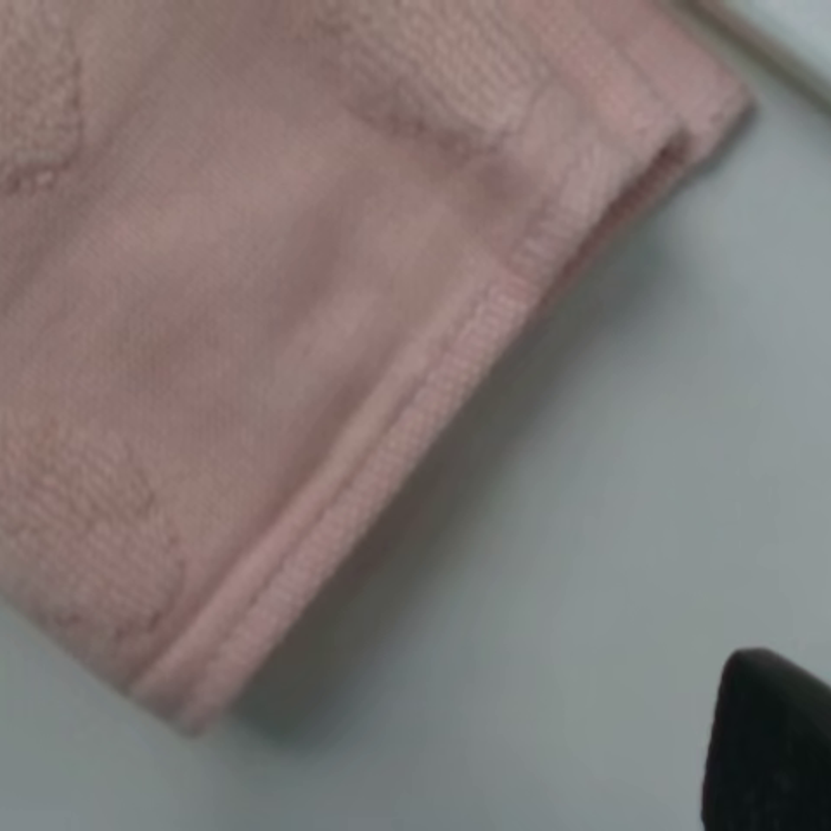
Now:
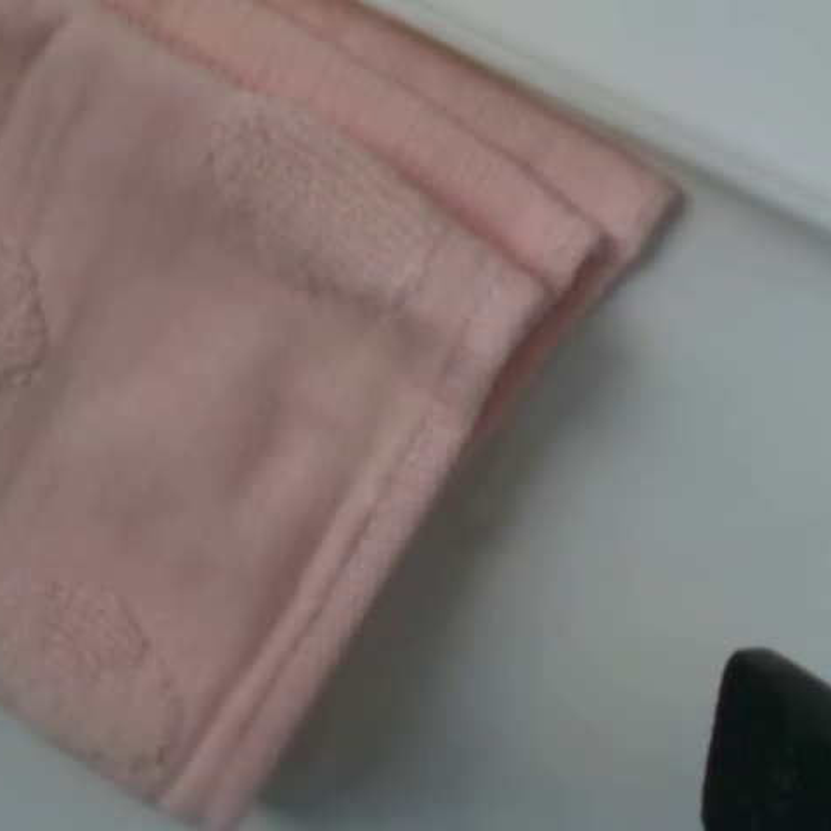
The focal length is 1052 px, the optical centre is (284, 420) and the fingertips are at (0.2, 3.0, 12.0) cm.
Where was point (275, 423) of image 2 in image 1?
[330, 267]
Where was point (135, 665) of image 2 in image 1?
[139, 517]
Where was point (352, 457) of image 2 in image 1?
[409, 316]
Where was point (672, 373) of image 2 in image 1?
[719, 288]
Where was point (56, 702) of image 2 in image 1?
[36, 552]
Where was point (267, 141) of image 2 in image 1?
out of view
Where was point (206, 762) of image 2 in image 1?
[205, 634]
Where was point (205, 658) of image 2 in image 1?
[219, 516]
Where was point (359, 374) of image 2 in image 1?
[429, 226]
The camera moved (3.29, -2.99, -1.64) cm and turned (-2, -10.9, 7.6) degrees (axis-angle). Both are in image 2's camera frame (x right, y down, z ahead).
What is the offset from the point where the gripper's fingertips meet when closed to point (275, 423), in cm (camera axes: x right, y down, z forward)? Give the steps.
Same point in image 1: (330, 267)
Lens distortion: small
Corrected for the turn = (330, 267) rotated by (2, 10.9, -7.6) degrees = (511, 206)
Parallax in x = 511 - 275 = 236 px
Pixels from centre = 511 - 284 = 227 px
Depth = (focal length · move right - pixels from centre · move ahead) / parallax = (1052 · 3.29 - 227 · (-1.64)) / 236 = (3461.08 - (-372.28)) / 236 = 3833.36 / 236 = 16.2 cm
Right of the camera = (x - centre x) · depth / focal length = (275 - 284) · 16.2 / 1052 = -0.1 cm
Down from the camera = (y - centre y) · depth / focal length = (423 - 420) · 16.2 / 1052 = 0.0 cm
Offset = (right, down, depth) - fingertips = (-0.1, 0.0, 16.2) - (0.2, 3.0, 12.0) = (-0.3, -3.0, 4.2) cm
Between the fingers? no
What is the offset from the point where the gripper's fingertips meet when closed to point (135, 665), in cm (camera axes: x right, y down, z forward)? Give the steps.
Same point in image 1: (139, 517)
Lens distortion: small
Corrected for the turn = (139, 517) rotated by (2, 10.9, -7.6) degrees = (351, 484)
Parallax in x = 351 - 135 = 216 px
Pixels from centre = 351 - 284 = 67 px
Depth = (focal length · move right - pixels from centre · move ahead) / parallax = (1052 · 3.29 - 67 · (-1.64)) / 216 = (3461.08 - (-109.88)) / 216 = 3570.96 / 216 = 16.5 cm
Right of the camera = (x - centre x) · depth / focal length = (135 - 284) · 16.5 / 1052 = -2.3 cm
Down from the camera = (y - centre y) · depth / focal length = (665 - 420) · 16.5 / 1052 = 3.8 cm
Offset = (right, down, depth) - fingertips = (-2.3, 3.8, 16.5) - (0.2, 3.0, 12.0) = (-2.5, 0.8, 4.5) cm
Between the fingers? no
